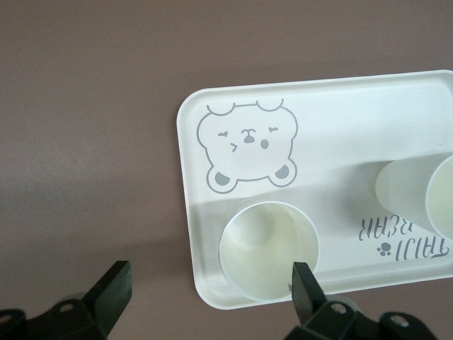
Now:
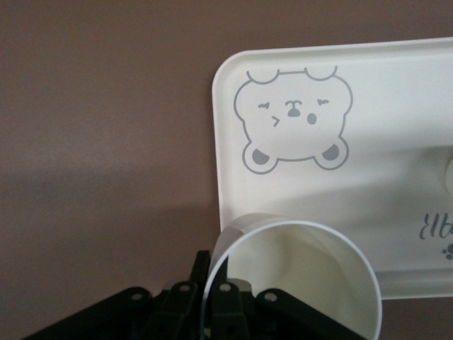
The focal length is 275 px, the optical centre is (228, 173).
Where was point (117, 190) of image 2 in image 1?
[94, 214]
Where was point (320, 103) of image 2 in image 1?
[271, 131]
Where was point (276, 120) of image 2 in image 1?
[234, 146]
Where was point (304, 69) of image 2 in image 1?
[256, 102]
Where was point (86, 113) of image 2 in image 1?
[62, 145]
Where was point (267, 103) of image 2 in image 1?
[226, 132]
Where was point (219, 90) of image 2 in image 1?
[183, 122]
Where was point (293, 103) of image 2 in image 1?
[248, 131]
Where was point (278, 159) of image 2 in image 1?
[237, 180]
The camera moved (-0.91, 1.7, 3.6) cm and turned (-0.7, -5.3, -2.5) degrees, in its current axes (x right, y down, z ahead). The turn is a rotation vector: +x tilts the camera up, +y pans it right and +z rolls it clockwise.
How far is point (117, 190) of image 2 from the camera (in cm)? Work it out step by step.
In image 1: (94, 214)
Lens distortion: small
With the camera's turn undone = (94, 214) rotated by (0.7, 5.3, 2.5) degrees = (123, 204)
Parallax in y = 204 − 190 = 14 px
Pixels from centre = 204 − 173 = 31 px
Depth = (focal length × move down − pixels from centre × move ahead) ÷ parallax = (275 × 1.7 − 31 × 3.6) ÷ 14 = (467.5 − 111.6) ÷ 14 = 355.9 ÷ 14 = 25.4 cm
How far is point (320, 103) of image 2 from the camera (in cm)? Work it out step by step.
In image 1: (271, 131)
Lens distortion: small
With the camera's turn undone = (271, 131) rotated by (0.7, 5.3, 2.5) degrees = (300, 129)
Parallax in y = 129 − 103 = 26 px
Pixels from centre = 129 − 173 = -44 px
Depth = (focal length × move down − pixels from centre × move ahead) ÷ parallax = (275 × 1.7 − (-44) × 3.6) ÷ 26 = (467.5 − (-158.4)) ÷ 26 = 625.9 ÷ 26 = 24.1 cm
